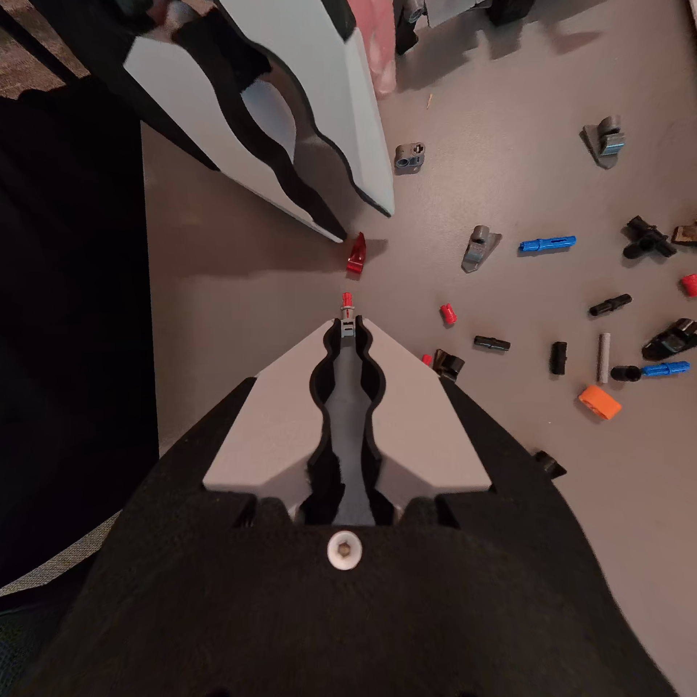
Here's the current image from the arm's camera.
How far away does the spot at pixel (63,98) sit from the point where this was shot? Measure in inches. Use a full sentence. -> In this image, the depth of the spot at pixel (63,98) is roughly 10.5 inches.
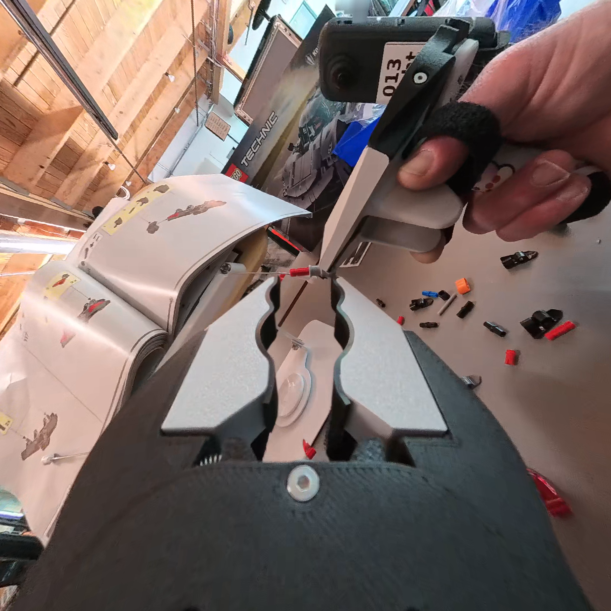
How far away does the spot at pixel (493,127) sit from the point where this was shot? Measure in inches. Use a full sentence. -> In this image, the depth of the spot at pixel (493,127) is roughly 4.5 inches.
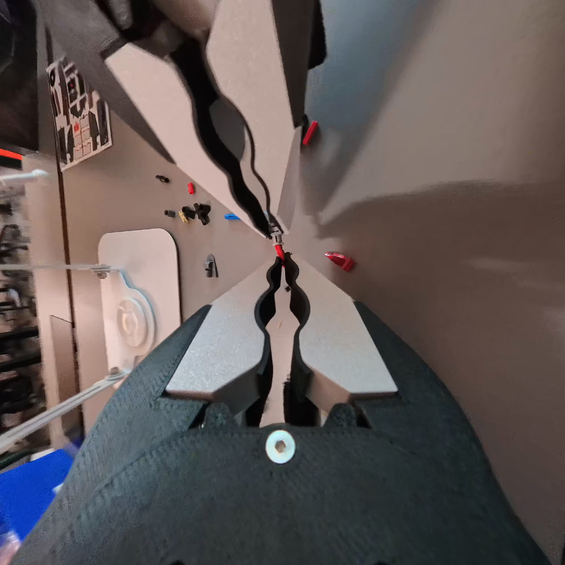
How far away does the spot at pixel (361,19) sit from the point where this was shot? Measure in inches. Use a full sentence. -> In this image, the depth of the spot at pixel (361,19) is roughly 5.9 inches.
